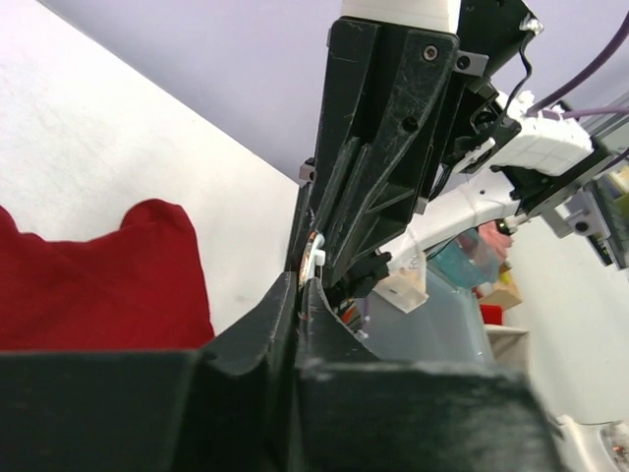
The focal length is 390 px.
Which is closer: pixel (258, 179), pixel (114, 248)?
A. pixel (258, 179)
B. pixel (114, 248)
B
Less than 2.1 centimetres from the camera: is that where pixel (251, 405) is?
A. No
B. Yes
A
Checking: how far is pixel (488, 77) from my camera right now?
A. 67.3 centimetres
B. 111.4 centimetres
C. 24.6 centimetres
D. 40.7 centimetres
C
pixel (319, 16) or pixel (555, 310) nearer to camera
A. pixel (319, 16)
B. pixel (555, 310)
A
Q: distance between pixel (319, 16) and pixel (258, 179)?
A. 103.5 centimetres
B. 68.0 centimetres
C. 29.3 centimetres
D. 44.6 centimetres
C
please estimate depth for pixel (275, 256)
A. 111.4 centimetres
B. 62.3 centimetres
C. 34.9 centimetres
B
